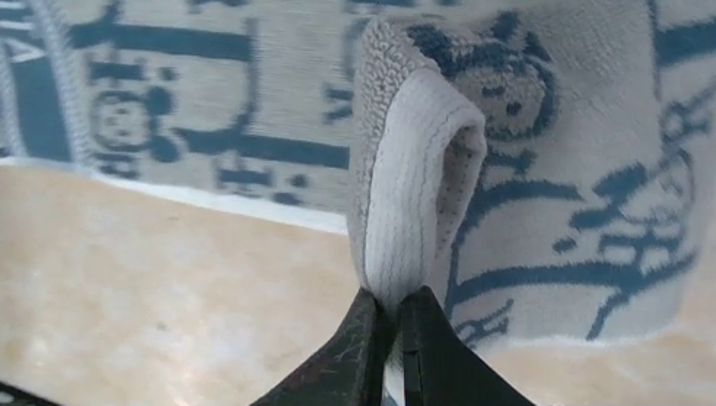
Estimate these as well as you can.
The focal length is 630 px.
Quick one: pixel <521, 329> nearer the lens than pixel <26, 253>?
Yes.
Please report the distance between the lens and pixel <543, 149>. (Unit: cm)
The camera is 15.8 cm from pixel <543, 149>.
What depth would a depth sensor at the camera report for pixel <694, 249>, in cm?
Somewhere near 20.4 cm.
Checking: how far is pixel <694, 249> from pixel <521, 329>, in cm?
Somewhere around 7.1 cm.
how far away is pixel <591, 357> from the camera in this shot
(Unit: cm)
The depth is 26.0 cm.
